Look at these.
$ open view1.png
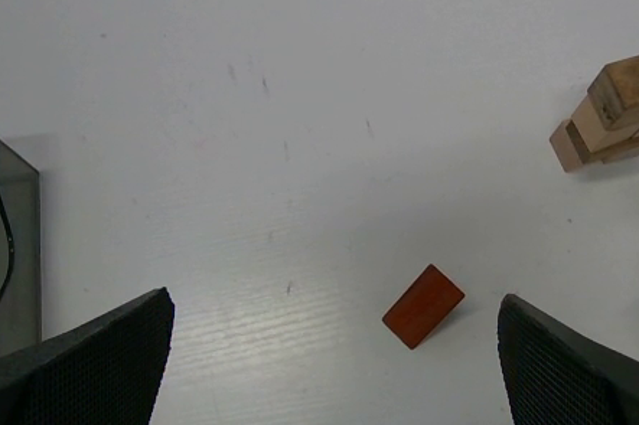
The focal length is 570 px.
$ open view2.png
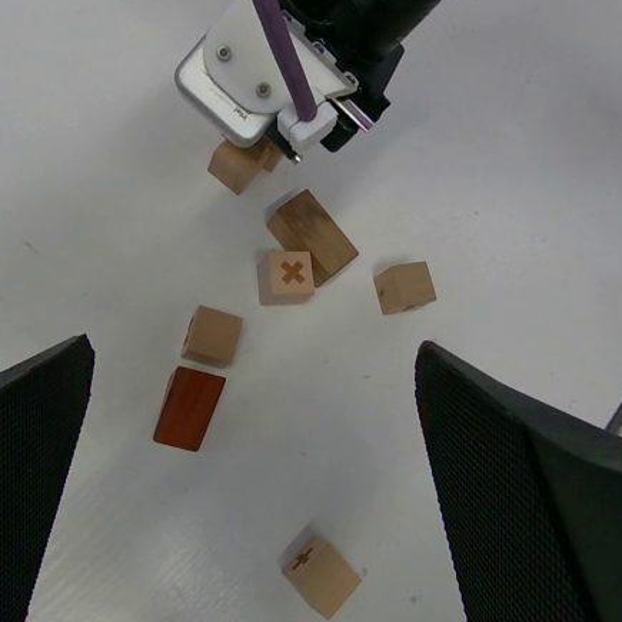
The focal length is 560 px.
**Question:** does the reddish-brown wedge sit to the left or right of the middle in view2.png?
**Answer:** left

